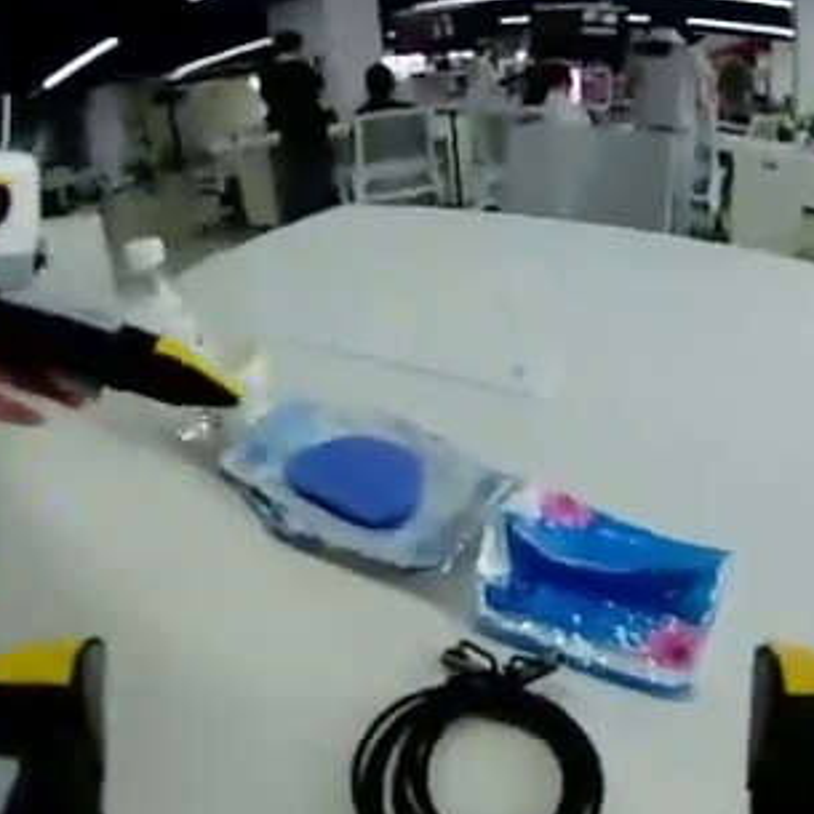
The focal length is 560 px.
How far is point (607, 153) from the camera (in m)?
1.161
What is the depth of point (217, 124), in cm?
518.1
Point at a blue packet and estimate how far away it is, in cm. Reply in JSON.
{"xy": [588, 585], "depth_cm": 28.8}
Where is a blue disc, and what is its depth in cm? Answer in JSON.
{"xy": [369, 479], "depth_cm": 38.5}
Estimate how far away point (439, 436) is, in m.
0.449
